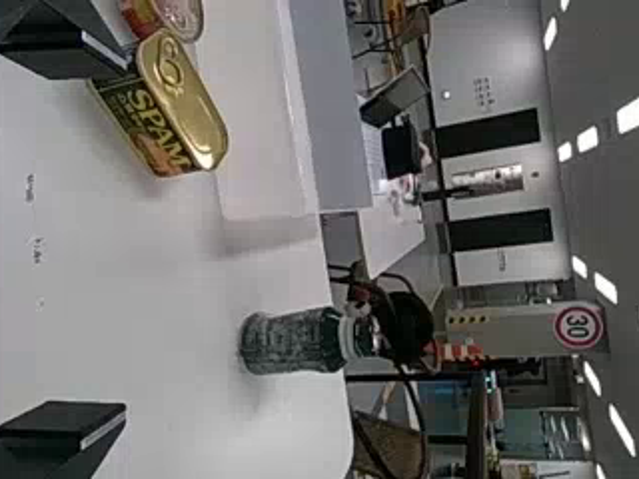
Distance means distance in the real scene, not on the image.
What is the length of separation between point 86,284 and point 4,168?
8.2 centimetres

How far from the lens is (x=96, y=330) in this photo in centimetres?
28.6

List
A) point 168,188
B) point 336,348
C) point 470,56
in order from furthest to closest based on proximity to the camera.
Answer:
point 470,56
point 336,348
point 168,188

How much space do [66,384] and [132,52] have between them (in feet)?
0.700

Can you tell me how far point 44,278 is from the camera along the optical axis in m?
0.258

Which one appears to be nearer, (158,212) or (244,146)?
(158,212)

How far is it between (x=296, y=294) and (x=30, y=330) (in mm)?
347

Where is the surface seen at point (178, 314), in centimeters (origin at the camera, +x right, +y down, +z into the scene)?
(-11.5, 6.1, 35.9)

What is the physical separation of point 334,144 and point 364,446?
969 millimetres

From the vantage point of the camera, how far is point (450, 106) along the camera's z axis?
7.034m

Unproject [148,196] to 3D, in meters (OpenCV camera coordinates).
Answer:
(-0.133, -0.034, 0.343)

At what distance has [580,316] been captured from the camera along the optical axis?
4247mm

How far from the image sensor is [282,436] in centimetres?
48.9

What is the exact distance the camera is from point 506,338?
6.557 meters

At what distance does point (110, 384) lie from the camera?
290 mm

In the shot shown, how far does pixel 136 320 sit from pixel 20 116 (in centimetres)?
14.9

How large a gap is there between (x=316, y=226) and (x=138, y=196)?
1.154 ft

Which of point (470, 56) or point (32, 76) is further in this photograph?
point (470, 56)

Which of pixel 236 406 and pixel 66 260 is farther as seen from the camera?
pixel 236 406

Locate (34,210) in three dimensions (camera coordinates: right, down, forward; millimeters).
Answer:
(-165, -17, 257)

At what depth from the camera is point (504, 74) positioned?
6.685 m

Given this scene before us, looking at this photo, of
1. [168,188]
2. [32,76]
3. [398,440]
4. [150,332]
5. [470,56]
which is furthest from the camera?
[470,56]

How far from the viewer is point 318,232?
0.669 meters
